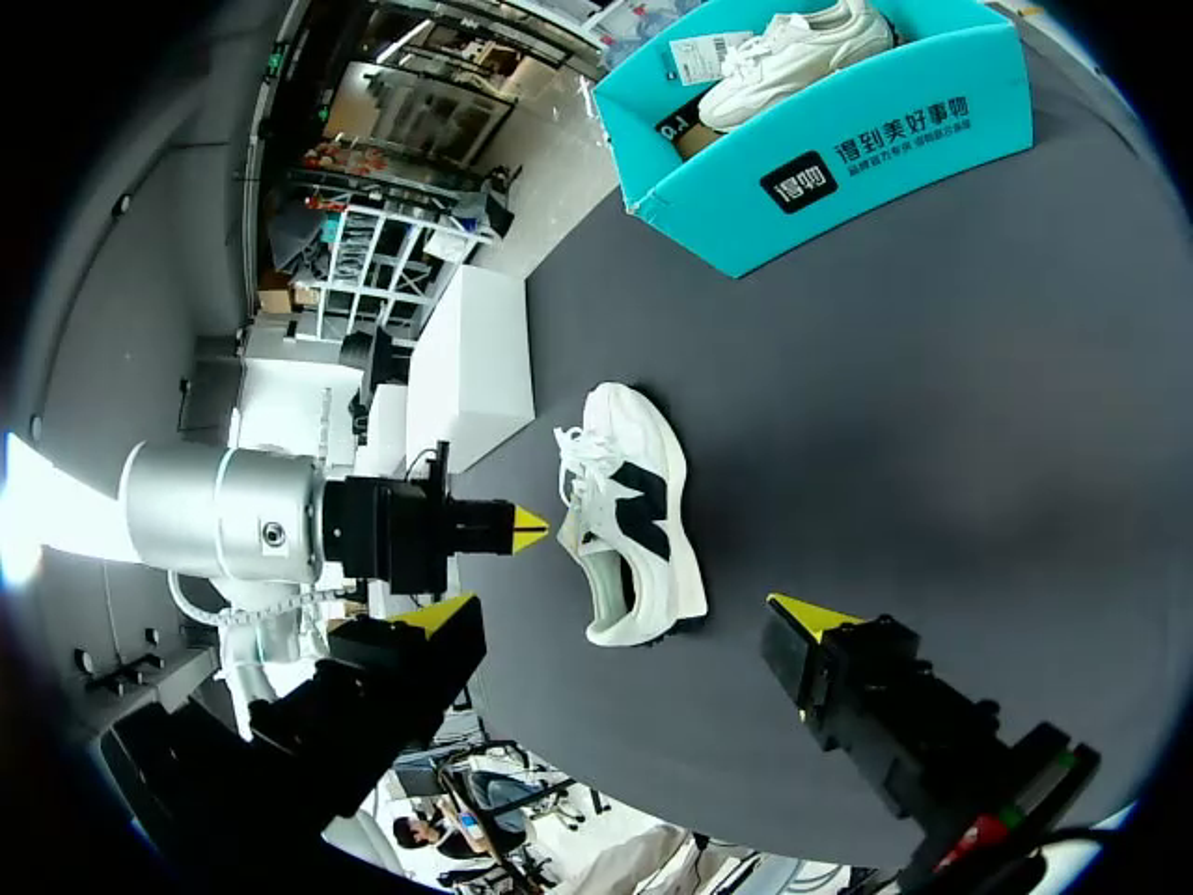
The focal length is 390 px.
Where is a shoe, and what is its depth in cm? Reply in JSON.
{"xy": [623, 461], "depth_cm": 40.4}
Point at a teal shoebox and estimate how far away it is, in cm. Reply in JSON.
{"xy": [735, 215], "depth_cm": 27.7}
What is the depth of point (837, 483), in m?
0.296
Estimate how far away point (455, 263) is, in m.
3.148
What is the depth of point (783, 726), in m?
0.302
